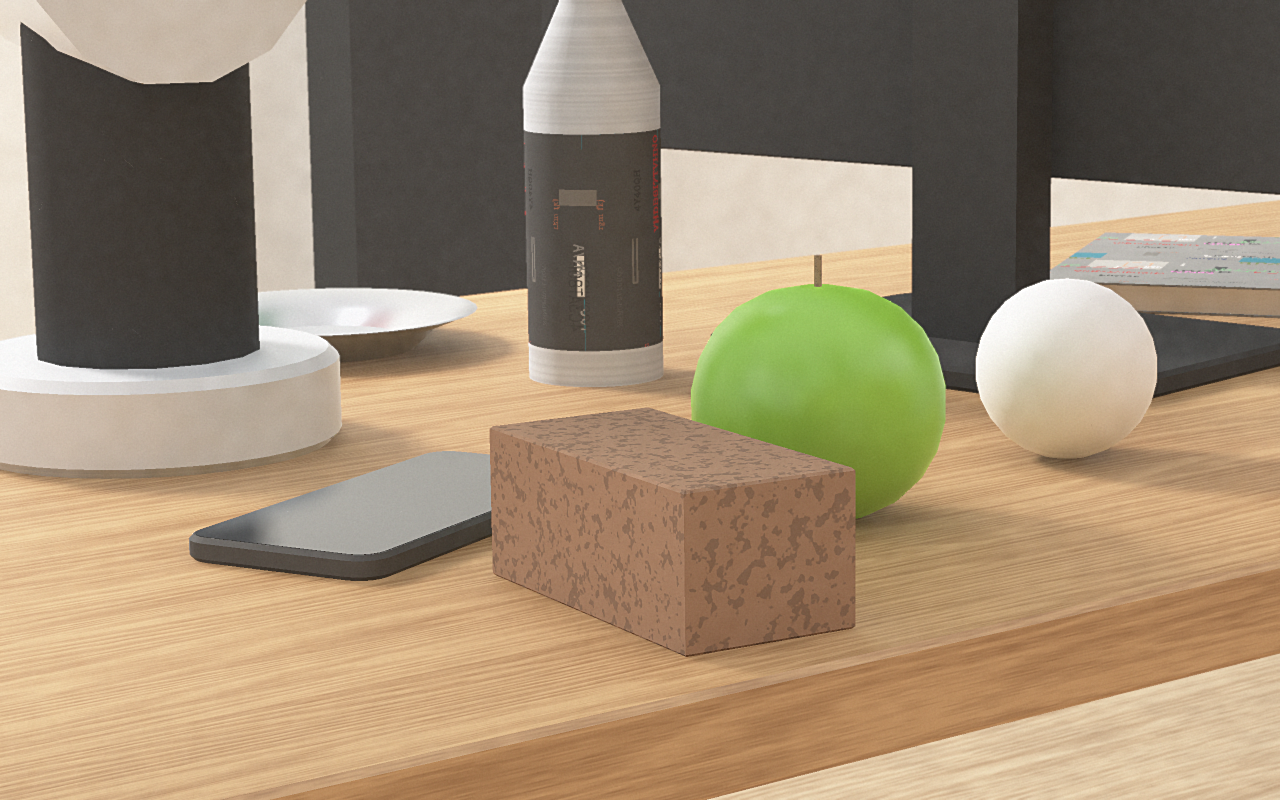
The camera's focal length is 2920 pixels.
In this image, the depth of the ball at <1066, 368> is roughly 1017mm.
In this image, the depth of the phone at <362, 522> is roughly 927mm.
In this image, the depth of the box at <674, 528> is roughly 792mm.
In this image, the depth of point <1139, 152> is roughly 1207mm.
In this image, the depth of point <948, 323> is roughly 1254mm.
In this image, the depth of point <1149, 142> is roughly 1203mm.
